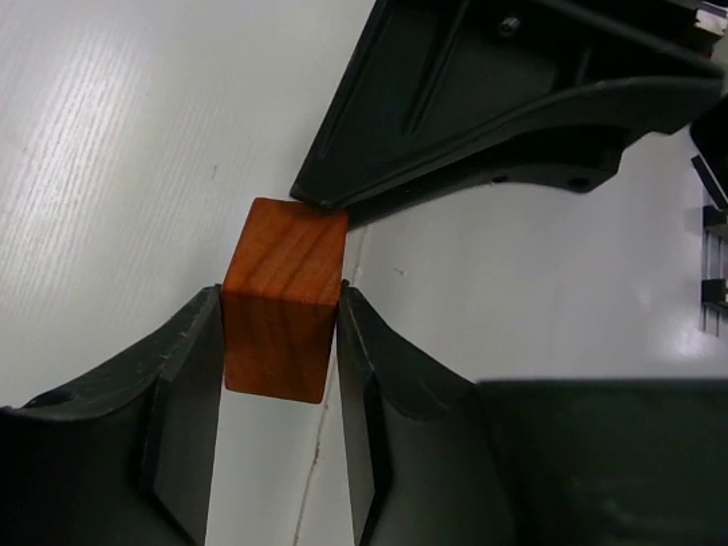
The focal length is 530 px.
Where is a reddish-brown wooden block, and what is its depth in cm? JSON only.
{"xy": [282, 281], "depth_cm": 13.7}
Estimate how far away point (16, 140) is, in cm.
35.1
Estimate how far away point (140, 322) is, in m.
0.368
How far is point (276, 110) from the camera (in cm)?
44.3
